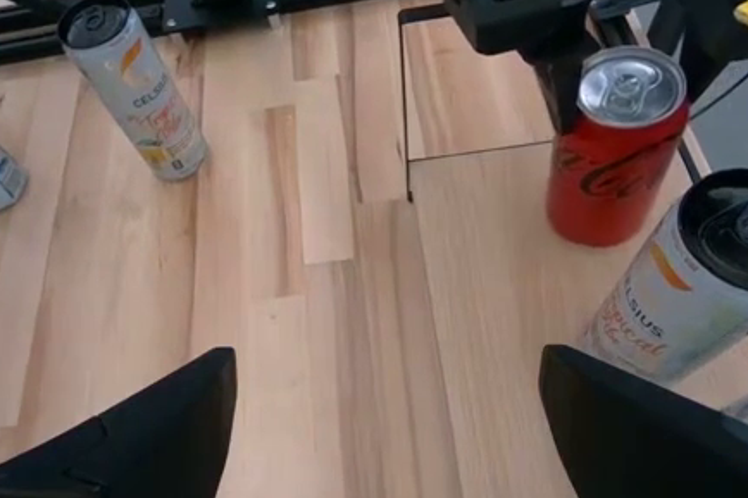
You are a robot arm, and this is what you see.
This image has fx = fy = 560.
- If a person has spotted the white can located at (738, 252), is looking leftward in the picture the right advice for finding the red cola can located at (612, 157)?
- yes
- Cropping away the upper part of the picture bit by bit, which of the red cola can located at (612, 157) or the white can located at (738, 252) is the last to remain?
- the white can
- If this photo were printed on thin paper and viewed through the back against a light, would the white can located at (738, 252) appear to the right or left of the red cola can located at (612, 157)?
- left
